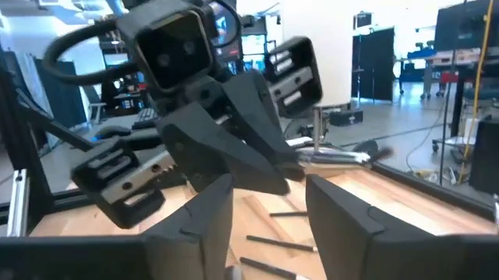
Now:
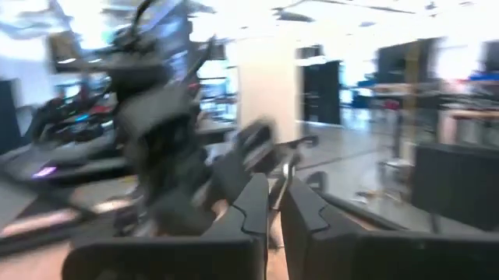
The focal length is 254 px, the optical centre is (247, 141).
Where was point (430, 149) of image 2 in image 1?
[497, 125]
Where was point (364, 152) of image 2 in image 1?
[414, 130]
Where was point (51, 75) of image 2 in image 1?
[102, 56]
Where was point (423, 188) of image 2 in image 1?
[487, 169]
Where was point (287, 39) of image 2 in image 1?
out of view
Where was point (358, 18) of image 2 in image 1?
out of view
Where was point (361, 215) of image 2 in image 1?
[418, 185]
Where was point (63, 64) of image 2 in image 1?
[112, 44]
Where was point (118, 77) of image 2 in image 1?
moved
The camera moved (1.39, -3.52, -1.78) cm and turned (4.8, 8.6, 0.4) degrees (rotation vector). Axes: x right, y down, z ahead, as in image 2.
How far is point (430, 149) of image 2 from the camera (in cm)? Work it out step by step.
Match in image 1: (497, 125)
Lens distortion: small
With the camera's turn undone = (497, 125) rotated by (-4.8, -8.6, -0.4) degrees = (431, 146)
Disparity in y = 146 - 149 = -3 px, too small to triangulate
Estimated depth: about 210.1 cm
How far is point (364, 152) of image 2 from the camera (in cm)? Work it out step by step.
Match in image 1: (414, 130)
Lens distortion: small
With the camera's turn undone = (414, 130) rotated by (-4.8, -8.6, -0.4) degrees = (364, 150)
Disparity in y = 150 - 152 = -2 px, too small to triangulate
Estimated depth: about 412.7 cm
